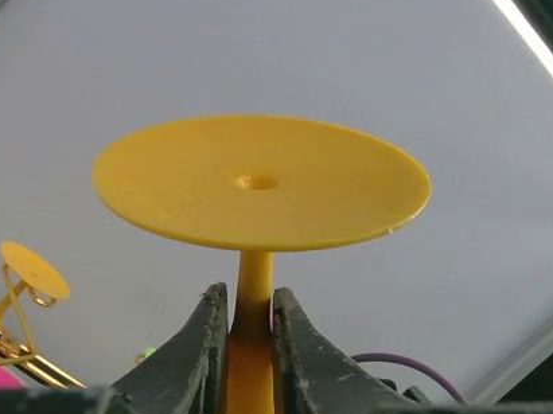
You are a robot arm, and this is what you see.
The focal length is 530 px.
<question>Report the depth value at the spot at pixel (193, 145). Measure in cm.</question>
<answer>13 cm</answer>
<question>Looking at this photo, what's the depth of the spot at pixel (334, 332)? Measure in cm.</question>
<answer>89 cm</answer>
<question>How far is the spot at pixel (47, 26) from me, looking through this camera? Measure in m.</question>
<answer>0.76 m</answer>
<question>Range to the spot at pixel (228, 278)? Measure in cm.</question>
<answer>87 cm</answer>
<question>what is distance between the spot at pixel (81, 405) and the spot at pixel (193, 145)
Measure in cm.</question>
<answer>11 cm</answer>
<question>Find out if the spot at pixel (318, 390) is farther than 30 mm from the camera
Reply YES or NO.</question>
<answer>YES</answer>
